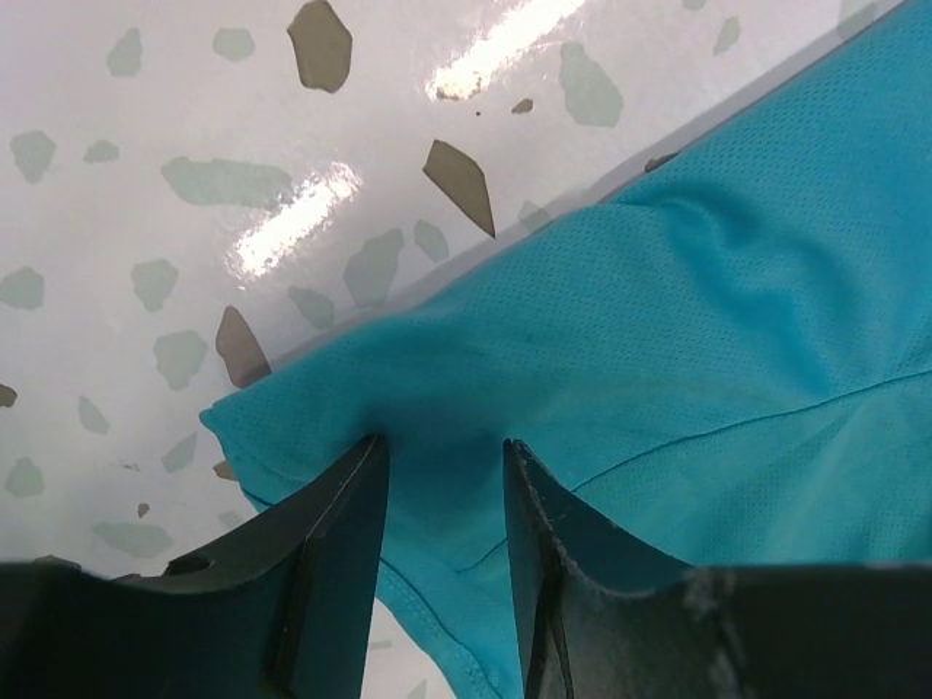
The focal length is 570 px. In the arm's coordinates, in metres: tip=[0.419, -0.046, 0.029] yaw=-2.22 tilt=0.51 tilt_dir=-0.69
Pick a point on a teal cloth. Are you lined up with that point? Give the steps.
Teal cloth: at (727, 291)
Where the gripper would land: (444, 439)
Offset right in the picture ≈ 0.072 m
Offset up in the picture ≈ 0.041 m
Picture right, in the arm's axes = (cos(yaw), sin(yaw)) = (cos(-2.22), sin(-2.22)) = (-0.605, -0.797)
Picture up, in the arm's axes = (-sin(yaw), cos(yaw)) = (0.797, -0.605)
Move = offset right * picture right + offset up * picture up = 0.072 * (-0.605, -0.797) + 0.041 * (0.797, -0.605) = (-0.011, -0.082) m
Goal = tip + move = (0.419, -0.046) + (-0.011, -0.082) = (0.408, -0.128) m
Length of the move = sqrt((-0.011)^2 + (-0.082)^2) = 0.083 m
Lined up (within 0.02 m)? 0.083 >= 0.02, so no
